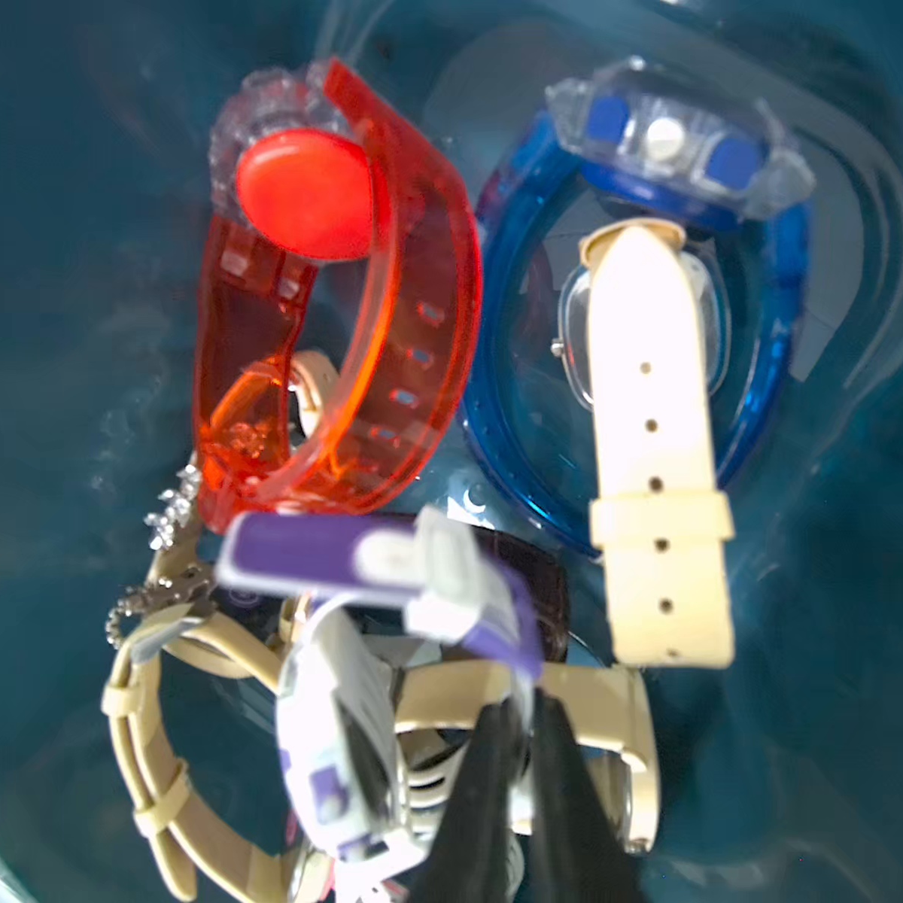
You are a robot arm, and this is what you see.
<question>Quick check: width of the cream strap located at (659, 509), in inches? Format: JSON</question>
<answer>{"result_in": 0.5}</answer>
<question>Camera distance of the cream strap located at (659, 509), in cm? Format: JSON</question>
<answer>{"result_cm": 6.2}</answer>
